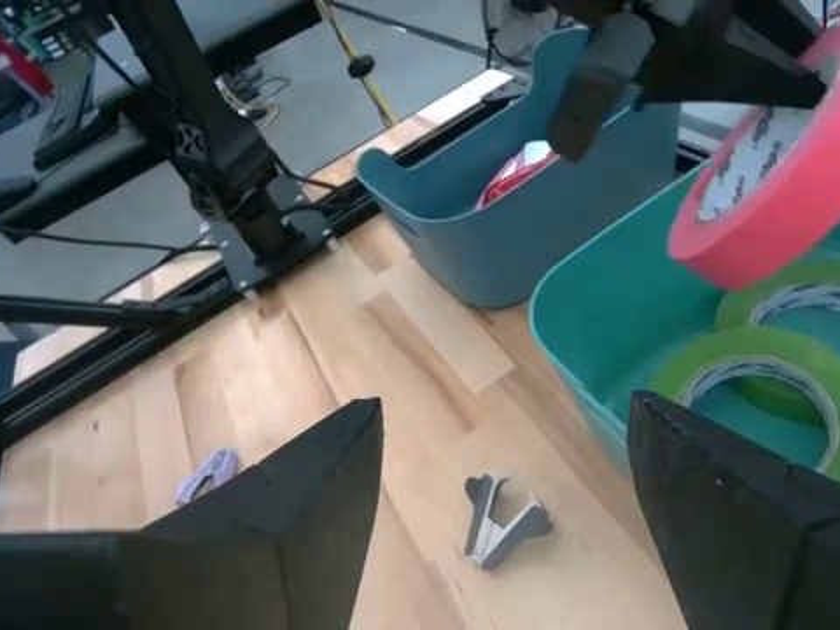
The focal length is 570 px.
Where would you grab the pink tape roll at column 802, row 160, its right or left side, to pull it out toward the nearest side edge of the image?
right

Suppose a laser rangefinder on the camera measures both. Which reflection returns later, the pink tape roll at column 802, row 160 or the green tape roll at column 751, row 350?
the green tape roll

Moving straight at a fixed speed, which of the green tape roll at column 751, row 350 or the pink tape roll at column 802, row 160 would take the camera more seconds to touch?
the green tape roll

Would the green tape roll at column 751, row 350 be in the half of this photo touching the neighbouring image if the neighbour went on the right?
yes

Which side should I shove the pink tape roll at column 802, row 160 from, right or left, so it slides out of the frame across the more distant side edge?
right

